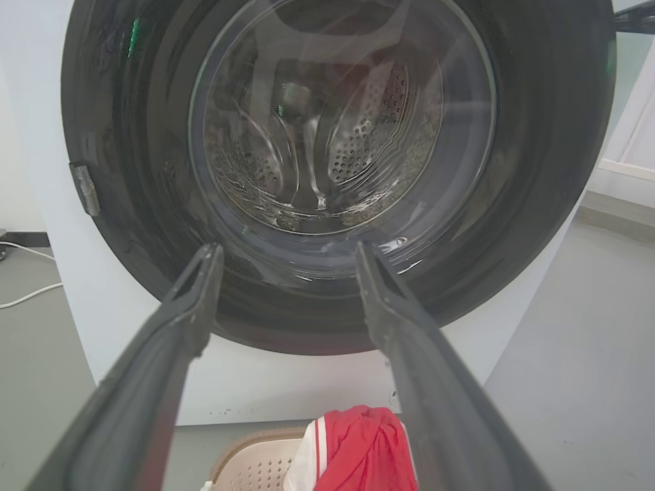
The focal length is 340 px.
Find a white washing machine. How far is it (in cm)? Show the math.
Pixel: (210, 115)
Endpoints: (41, 208), (574, 208)
Apparent span = 574 - 41 = 533 px
Real span: about 54.8 cm
Depth = focal length * real span / apparent span = 340 * 54.8 / 533 = 35.0 cm
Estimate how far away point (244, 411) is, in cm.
53.2
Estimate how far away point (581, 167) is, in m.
0.328
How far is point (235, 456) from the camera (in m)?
0.398
